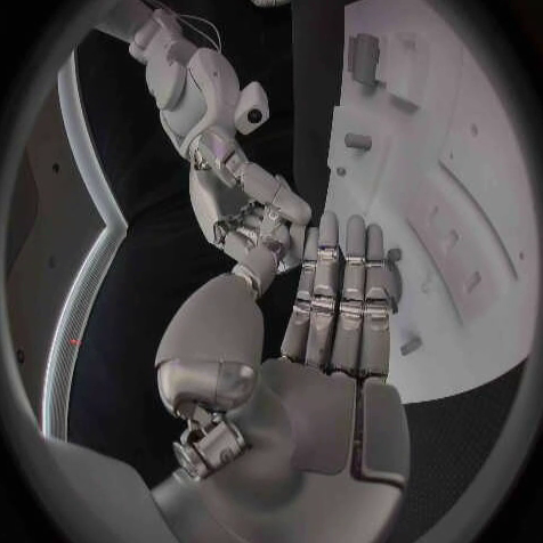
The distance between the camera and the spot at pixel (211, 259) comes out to 96 centimetres.
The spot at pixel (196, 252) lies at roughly 101 centimetres from the camera.
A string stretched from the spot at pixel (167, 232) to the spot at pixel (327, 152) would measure 134 centimetres.
